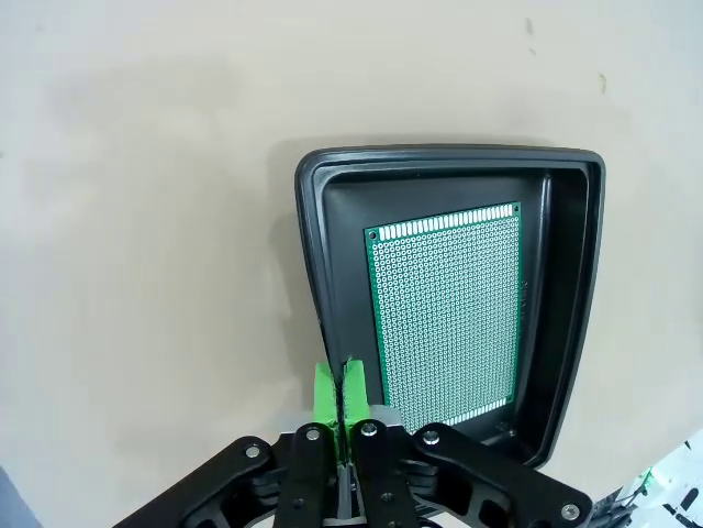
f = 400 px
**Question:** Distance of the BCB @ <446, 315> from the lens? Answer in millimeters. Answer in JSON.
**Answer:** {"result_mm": 171}

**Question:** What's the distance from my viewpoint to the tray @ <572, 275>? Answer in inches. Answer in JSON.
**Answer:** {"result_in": 6.5}

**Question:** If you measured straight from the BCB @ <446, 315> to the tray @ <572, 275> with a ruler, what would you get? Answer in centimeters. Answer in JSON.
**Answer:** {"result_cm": 6.5}

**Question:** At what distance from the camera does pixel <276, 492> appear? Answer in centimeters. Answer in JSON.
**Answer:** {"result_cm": 9.3}

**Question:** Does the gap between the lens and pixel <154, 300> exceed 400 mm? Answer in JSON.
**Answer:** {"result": false}

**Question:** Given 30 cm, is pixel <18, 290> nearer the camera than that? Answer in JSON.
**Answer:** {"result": true}

